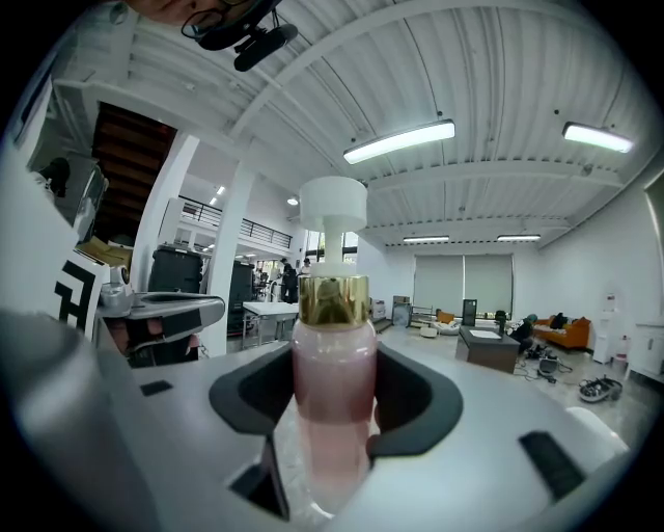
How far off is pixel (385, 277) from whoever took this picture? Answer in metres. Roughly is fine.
6.16 m
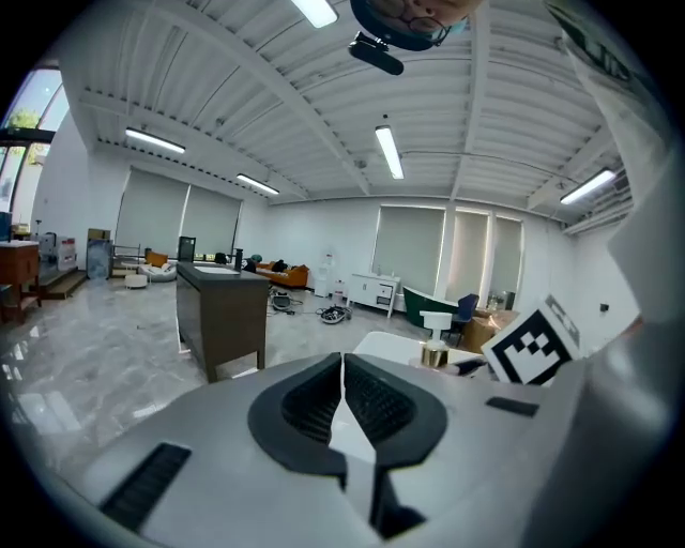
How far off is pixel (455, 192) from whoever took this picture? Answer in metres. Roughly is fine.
2.70 m
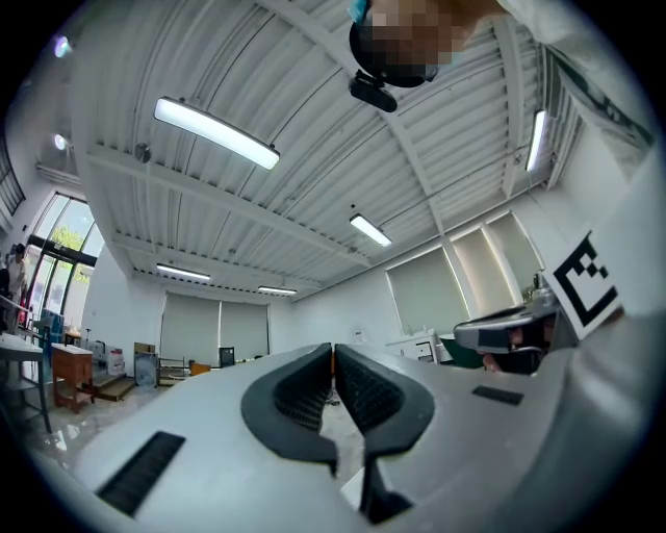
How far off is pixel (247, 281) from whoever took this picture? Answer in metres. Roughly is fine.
4.56 m
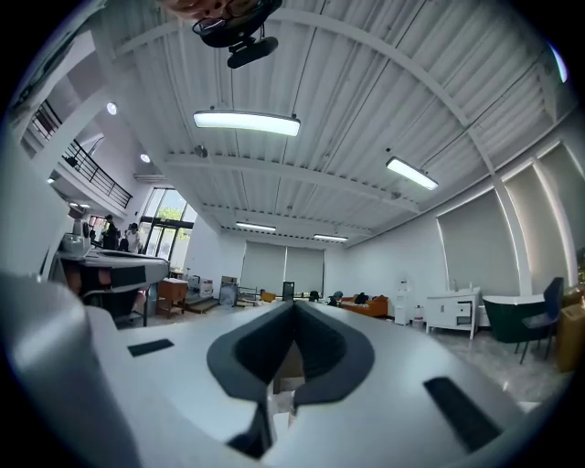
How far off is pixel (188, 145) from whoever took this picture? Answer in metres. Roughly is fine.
1.73 m
